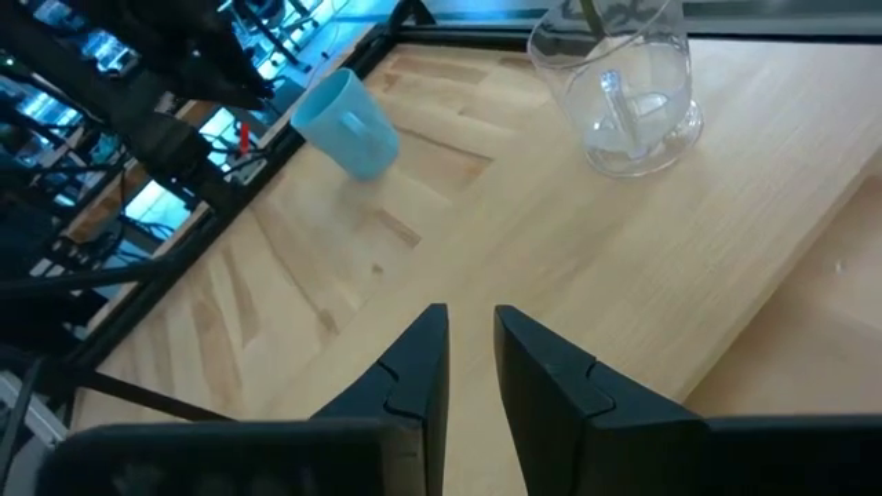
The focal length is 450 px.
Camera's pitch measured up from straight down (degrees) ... 51
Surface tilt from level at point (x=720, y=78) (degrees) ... 0
